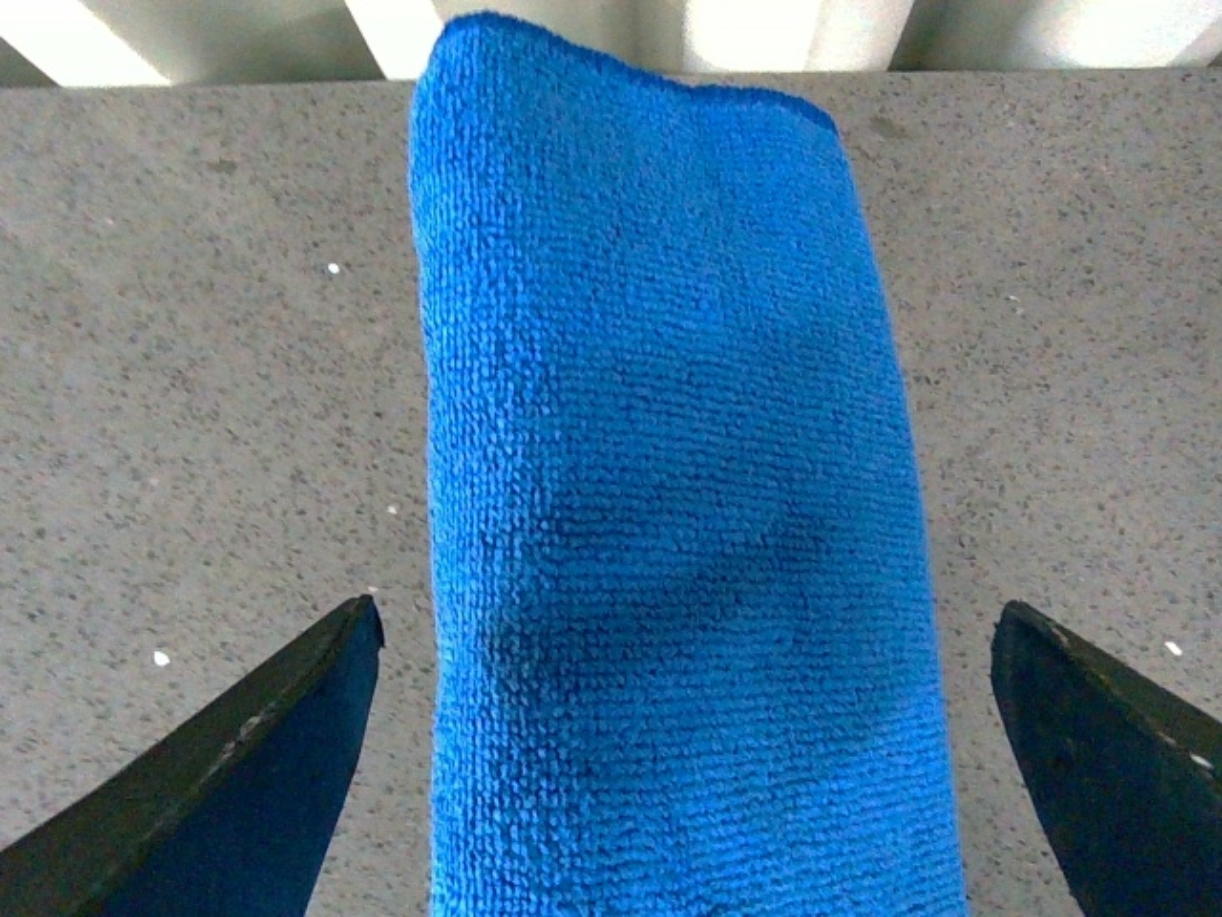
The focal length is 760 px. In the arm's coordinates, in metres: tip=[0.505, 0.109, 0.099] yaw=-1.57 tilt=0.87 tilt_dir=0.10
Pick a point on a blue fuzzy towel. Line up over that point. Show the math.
Blue fuzzy towel: pixel (659, 497)
Going straight down, the gripper lands at: (677, 650)
Offset right in the picture ≈ -0.003 m
Offset up in the picture ≈ 0.026 m
Picture right, in the arm's axes = (cos(yaw), sin(yaw)) = (cos(-1.57), sin(-1.57)) = (0.001, -1.000)
Picture up, in the arm's axes = (-sin(yaw), cos(yaw)) = (1.000, 0.001)
Move = offset right × picture right + offset up × picture up = -0.003 × (0.001, -1.000) + 0.026 × (1.000, 0.001) = (0.026, 0.003) m
New position = tip + move = (0.505, 0.109) + (0.026, 0.003) = (0.531, 0.112) m
Distance to move = √(0.026² + 0.003²) = 0.026 m
Lined up before the move (within 0.02 m)? 0.026 ≥ 0.02, so no
